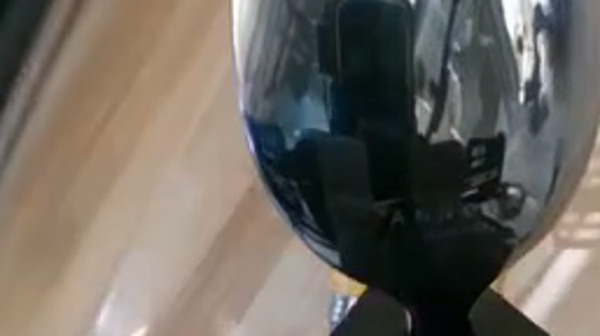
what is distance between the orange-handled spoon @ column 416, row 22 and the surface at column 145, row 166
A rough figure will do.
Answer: 7 in.
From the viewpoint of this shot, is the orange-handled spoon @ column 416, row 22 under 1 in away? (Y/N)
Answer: N.
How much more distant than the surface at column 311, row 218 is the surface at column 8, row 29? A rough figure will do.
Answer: 6 in.
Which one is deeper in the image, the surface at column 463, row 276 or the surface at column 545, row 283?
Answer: The surface at column 545, row 283.
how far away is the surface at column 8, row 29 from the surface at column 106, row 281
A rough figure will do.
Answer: 3 in.
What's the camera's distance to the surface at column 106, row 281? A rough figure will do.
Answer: 10 in.
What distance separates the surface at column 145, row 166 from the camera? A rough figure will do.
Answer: 9 in.
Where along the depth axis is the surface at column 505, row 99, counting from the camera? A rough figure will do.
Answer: 3 in.
